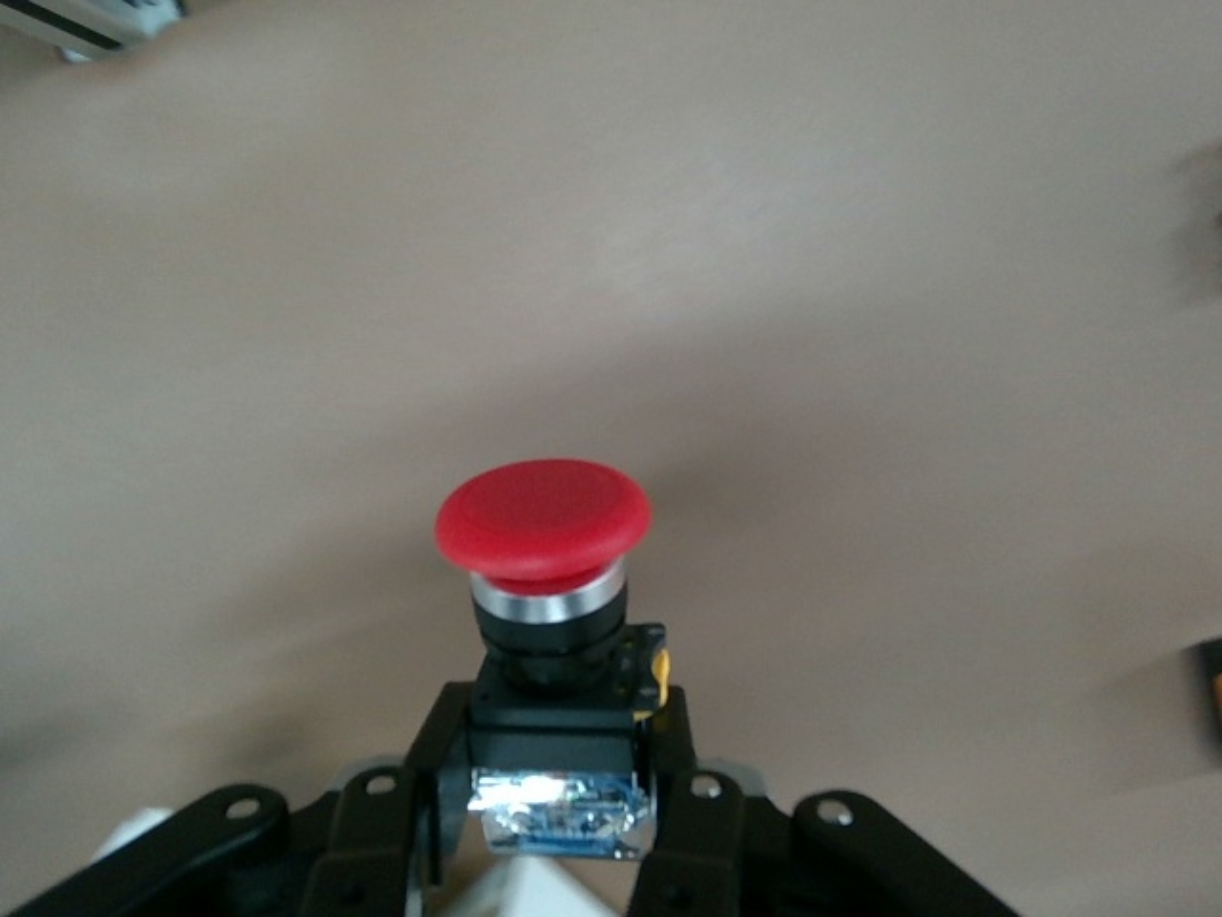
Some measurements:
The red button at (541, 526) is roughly 4 cm across.
